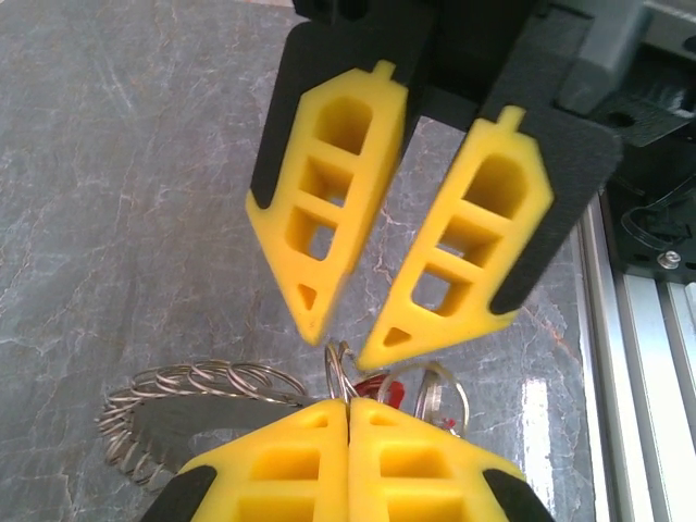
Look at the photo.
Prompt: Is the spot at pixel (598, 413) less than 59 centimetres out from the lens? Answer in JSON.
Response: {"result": true}

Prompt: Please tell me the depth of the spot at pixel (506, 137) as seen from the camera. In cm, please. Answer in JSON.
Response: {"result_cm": 8}

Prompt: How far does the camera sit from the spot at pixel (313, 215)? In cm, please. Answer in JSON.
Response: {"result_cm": 9}

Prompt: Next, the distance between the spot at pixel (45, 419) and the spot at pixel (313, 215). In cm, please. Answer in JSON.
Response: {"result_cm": 25}

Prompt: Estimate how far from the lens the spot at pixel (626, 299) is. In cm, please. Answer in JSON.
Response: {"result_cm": 30}

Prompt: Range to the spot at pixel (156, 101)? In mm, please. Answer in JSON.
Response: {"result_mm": 432}

